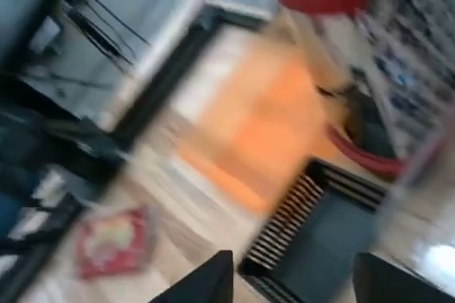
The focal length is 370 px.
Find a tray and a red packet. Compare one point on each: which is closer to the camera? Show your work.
Tray: pixel (319, 229), depth ≈ 43.4 cm
Red packet: pixel (116, 237), depth ≈ 59.0 cm
Compare the depths: 43.4 < 59.0
Closer: tray
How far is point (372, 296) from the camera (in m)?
0.090
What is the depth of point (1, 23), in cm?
91.7
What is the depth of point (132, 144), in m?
0.689
